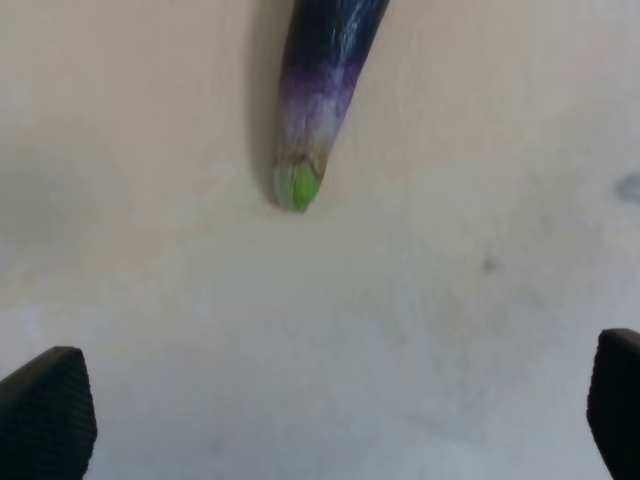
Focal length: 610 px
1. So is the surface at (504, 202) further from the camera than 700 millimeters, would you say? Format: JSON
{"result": false}
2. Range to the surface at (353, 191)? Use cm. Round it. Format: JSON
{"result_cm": 33}
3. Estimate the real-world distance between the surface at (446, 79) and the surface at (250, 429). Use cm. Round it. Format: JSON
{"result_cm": 22}
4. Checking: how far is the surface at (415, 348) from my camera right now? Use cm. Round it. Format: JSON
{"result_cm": 34}
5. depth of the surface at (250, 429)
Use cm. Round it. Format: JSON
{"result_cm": 33}
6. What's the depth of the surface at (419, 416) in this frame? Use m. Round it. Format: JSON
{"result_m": 0.34}
